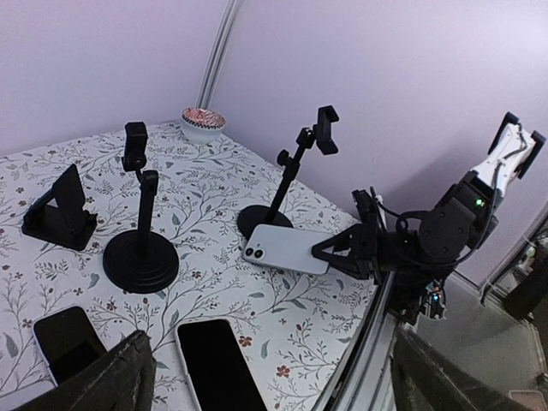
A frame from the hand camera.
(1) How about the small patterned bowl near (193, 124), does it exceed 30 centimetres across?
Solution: no
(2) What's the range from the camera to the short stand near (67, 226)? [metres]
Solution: It's roughly 0.334 metres from the lens.
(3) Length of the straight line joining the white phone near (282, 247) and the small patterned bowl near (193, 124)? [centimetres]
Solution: About 41.0 centimetres.
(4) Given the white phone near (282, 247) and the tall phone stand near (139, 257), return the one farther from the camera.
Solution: Farther: the white phone
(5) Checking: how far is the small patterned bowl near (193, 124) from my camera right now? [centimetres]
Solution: It's about 68.6 centimetres away.
